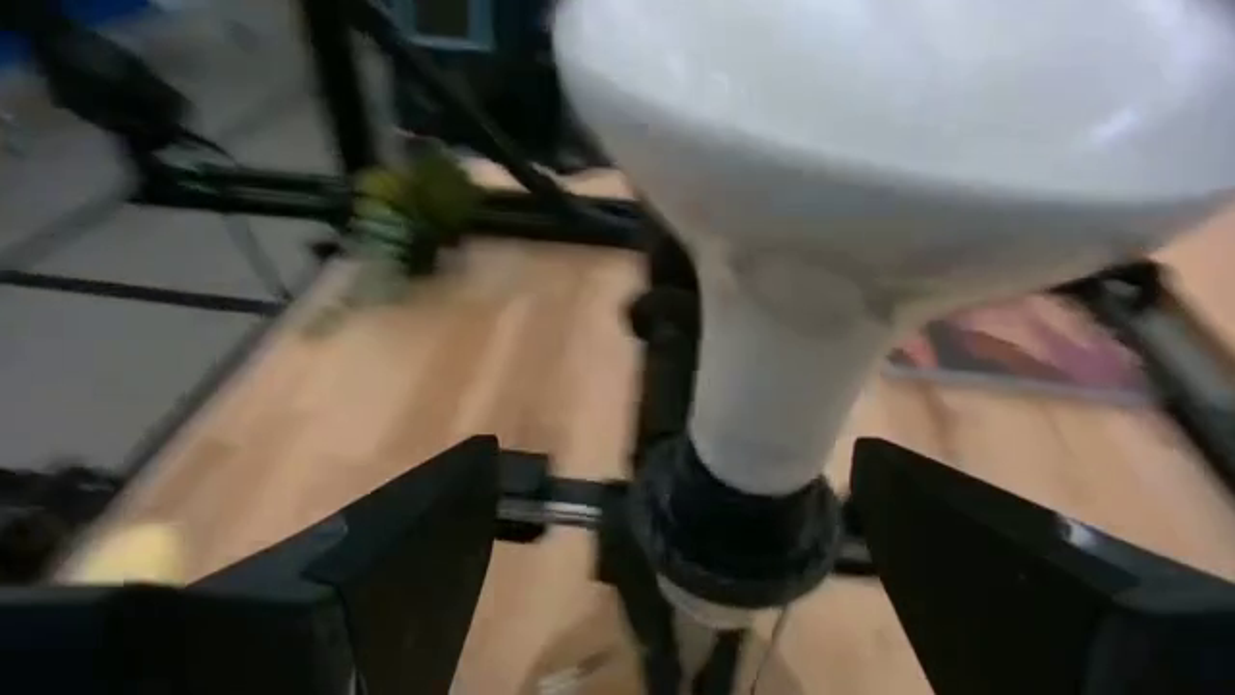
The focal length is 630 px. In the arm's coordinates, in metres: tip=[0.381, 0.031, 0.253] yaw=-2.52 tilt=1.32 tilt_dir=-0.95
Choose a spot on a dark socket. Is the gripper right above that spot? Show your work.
Dark socket: at (734, 529)
Spot straight below the gripper: below the image
Error right in the image ≈ 0.018 m
Error up in the image ≈ 0.025 m
Image right, in the arm's axes = (cos(yaw), sin(yaw)) = (cos(-2.52), sin(-2.52)) = (-0.813, -0.582)
Image up, in the arm's axes = (-sin(yaw), cos(yaw)) = (0.582, -0.813)
Move = error right × image right + error up × image up = 0.018 × (-0.813, -0.582) + 0.025 × (0.582, -0.813) = (0.000, -0.031) m
New position = tip + move = (0.381, 0.031) + (0.000, -0.031) = (0.381, 0.000) m
Length of the move = √(0.000² + (-0.031)²) = 0.031 m
Lined up (within 0.02 m)? 0.031 ≥ 0.02, so no
